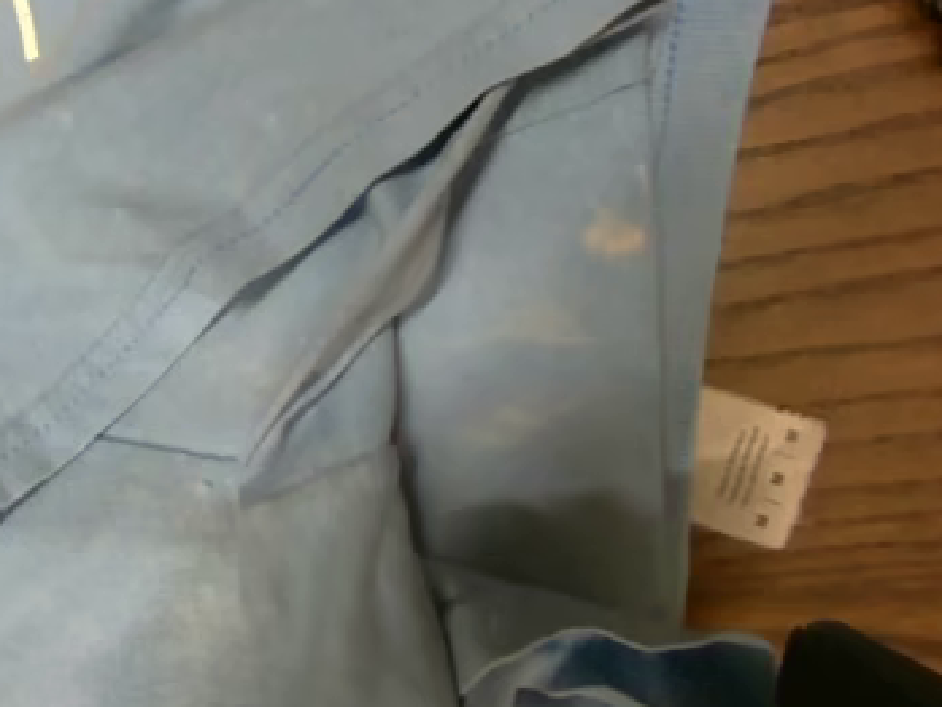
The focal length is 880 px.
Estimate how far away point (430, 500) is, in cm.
17.5
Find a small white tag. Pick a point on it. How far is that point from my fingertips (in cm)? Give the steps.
Where the fingertips would meet: at (365, 666), depth ~ 9.5 cm
Small white tag: at (762, 443), depth ~ 16.9 cm
Forward = object depth - fingertip depth = 16.9 - 9.5 = 7.4 cm
Right of the fingertips ~ 7.7 cm
Down from the fingertips ~ -1.6 cm
Straight-line distance = sqrt(forward**2 + right**2 + down**2) = sqrt(7.4**2 + 7.7**2 + (-1.6)**2) = 10.8 cm
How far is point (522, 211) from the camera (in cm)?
17.0
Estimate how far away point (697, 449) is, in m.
0.171
